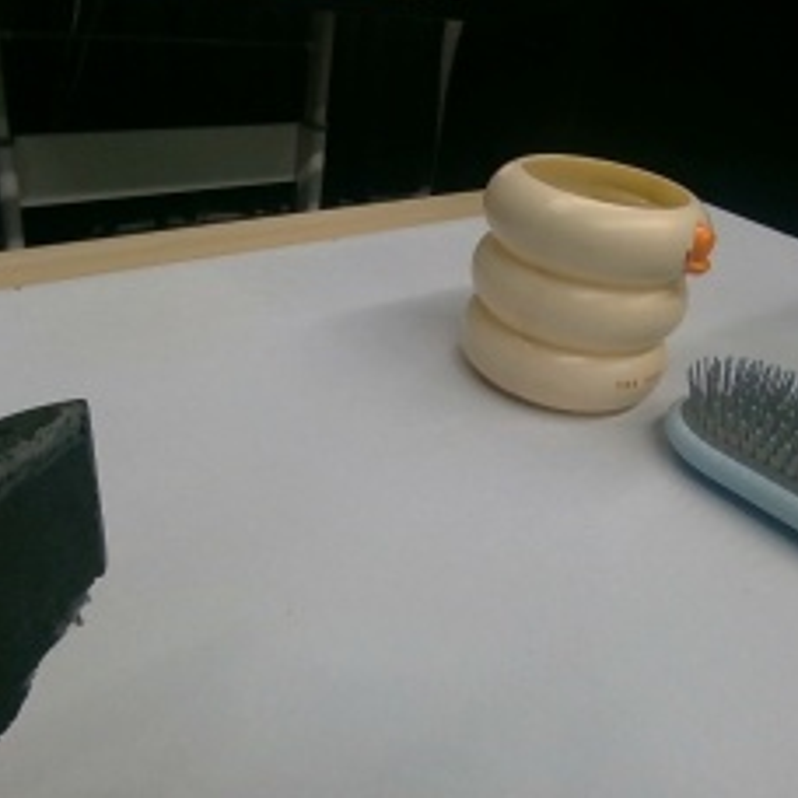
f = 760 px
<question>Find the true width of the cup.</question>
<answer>About 98 millimetres</answer>
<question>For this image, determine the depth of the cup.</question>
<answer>About 324 millimetres</answer>
